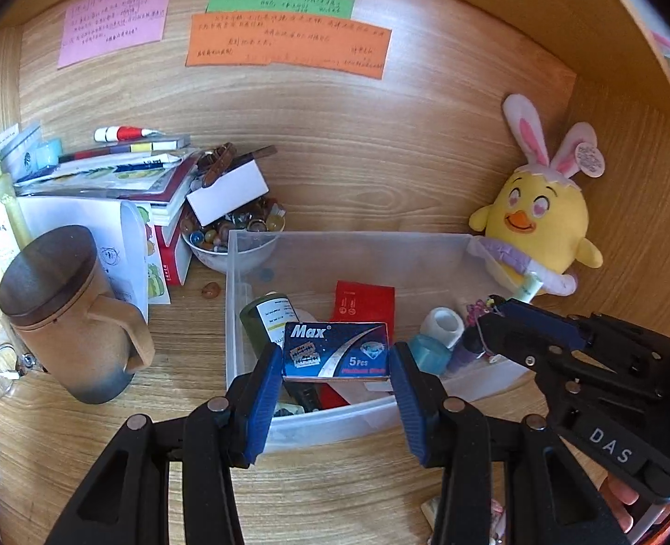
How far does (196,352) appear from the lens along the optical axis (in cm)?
21.9

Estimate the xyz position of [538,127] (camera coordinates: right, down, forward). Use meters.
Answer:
(0.276, -0.199, 0.278)

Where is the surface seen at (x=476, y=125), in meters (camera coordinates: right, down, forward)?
(0.188, -0.197, 0.312)

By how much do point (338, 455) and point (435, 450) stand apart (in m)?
0.141

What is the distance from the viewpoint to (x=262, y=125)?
27.4 cm

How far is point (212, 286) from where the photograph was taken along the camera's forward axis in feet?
0.909

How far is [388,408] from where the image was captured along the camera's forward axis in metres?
0.141

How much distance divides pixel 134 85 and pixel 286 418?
340mm

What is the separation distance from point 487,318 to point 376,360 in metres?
0.068

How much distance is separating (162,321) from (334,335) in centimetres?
19.7

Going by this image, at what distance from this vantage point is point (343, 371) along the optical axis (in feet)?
0.378

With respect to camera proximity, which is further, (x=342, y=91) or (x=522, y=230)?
(x=522, y=230)

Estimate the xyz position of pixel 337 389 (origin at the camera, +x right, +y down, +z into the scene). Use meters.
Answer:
(0.002, 0.088, 0.203)

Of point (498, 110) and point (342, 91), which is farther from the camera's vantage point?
point (498, 110)

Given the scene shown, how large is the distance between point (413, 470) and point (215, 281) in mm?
259

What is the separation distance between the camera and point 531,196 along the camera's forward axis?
11.34 inches

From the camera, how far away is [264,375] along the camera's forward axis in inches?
3.70

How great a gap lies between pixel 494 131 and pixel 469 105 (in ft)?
0.196

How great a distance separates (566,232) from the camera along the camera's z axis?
261 mm

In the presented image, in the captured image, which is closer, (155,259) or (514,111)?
(155,259)

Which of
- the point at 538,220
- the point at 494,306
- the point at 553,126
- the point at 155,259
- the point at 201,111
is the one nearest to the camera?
the point at 494,306

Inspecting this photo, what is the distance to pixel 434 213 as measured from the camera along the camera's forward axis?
0.395 meters

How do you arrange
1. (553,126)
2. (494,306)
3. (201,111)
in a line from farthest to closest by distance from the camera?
(553,126) → (201,111) → (494,306)
